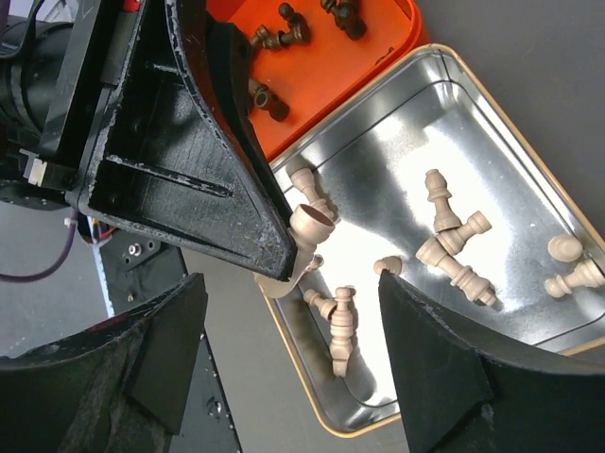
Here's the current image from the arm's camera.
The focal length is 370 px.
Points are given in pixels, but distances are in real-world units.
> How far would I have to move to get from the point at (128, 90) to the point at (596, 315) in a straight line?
~0.262 meters
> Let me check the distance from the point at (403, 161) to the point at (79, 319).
~0.415 meters
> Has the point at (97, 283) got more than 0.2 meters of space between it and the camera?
yep
